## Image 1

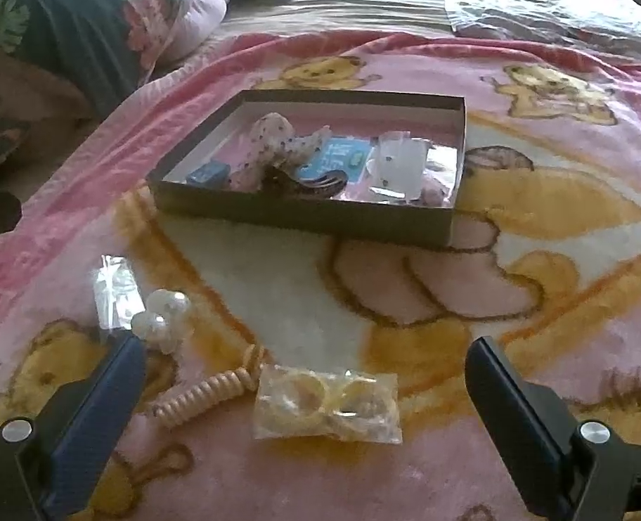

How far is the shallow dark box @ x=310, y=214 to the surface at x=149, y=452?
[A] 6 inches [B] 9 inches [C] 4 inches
[B]
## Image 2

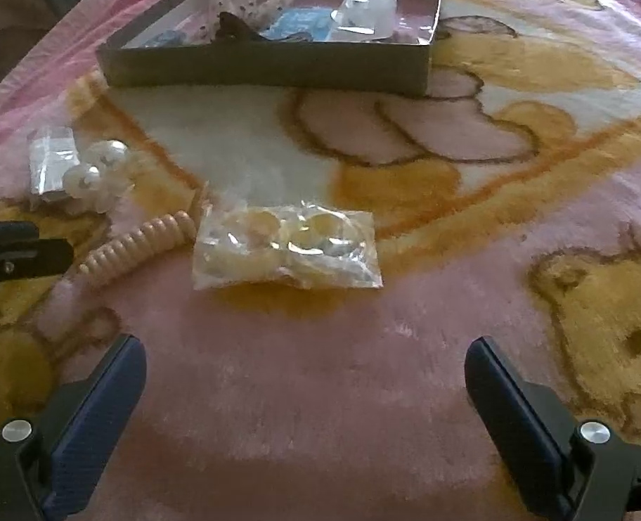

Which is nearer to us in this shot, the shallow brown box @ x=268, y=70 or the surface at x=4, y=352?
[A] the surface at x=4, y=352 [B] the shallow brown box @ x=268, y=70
[A]
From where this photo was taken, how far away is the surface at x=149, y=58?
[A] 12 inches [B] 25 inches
[A]
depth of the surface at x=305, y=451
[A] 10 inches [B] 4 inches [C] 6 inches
[C]
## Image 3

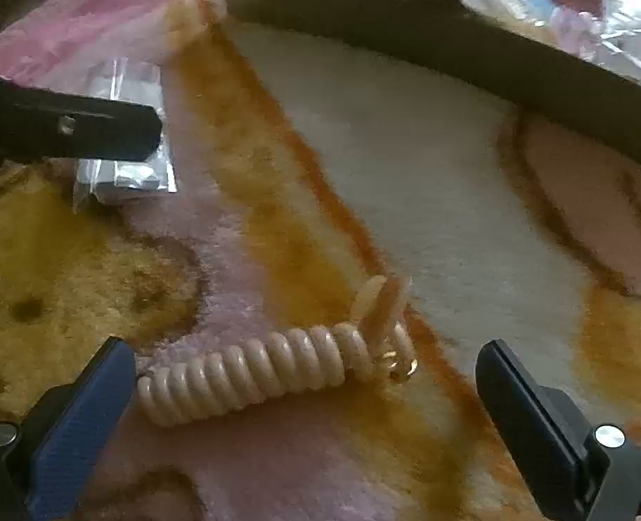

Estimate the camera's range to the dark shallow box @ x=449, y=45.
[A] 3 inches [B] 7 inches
[B]
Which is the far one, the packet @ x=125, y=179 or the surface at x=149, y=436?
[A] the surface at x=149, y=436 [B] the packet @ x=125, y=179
[B]
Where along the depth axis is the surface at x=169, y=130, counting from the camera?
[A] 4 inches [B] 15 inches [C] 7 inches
[C]
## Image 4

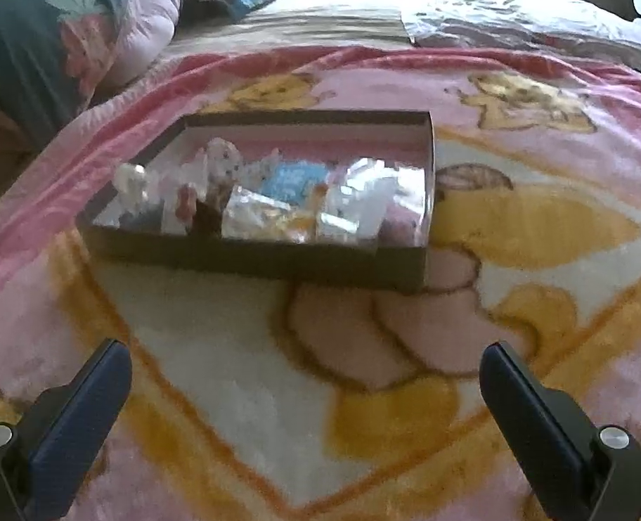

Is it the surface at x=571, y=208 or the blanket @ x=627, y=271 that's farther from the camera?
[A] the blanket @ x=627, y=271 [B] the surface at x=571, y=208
[B]
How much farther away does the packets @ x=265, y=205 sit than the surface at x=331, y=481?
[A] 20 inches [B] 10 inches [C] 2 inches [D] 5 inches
[D]
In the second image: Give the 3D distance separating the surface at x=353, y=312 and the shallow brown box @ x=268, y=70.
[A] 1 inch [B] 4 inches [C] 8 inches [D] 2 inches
[C]
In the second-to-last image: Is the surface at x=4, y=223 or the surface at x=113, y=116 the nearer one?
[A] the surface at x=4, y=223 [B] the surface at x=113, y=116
[B]
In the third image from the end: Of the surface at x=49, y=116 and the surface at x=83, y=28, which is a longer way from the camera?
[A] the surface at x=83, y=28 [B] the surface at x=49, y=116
[A]
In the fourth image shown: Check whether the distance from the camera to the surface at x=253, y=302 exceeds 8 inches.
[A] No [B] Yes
[B]
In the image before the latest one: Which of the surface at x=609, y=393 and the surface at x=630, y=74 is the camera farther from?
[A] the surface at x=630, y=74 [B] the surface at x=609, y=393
[A]
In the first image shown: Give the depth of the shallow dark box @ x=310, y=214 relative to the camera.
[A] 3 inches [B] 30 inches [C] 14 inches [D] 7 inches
[C]
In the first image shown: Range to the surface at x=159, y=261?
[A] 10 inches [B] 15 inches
[B]
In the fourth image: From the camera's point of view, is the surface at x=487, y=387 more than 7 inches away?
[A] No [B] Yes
[A]
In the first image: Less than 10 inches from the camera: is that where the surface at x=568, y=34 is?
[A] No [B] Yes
[A]
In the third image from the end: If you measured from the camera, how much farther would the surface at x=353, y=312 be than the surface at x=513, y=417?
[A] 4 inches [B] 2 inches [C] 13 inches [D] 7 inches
[A]
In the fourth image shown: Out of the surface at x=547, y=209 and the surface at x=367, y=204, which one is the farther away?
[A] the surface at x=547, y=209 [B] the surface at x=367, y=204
[A]
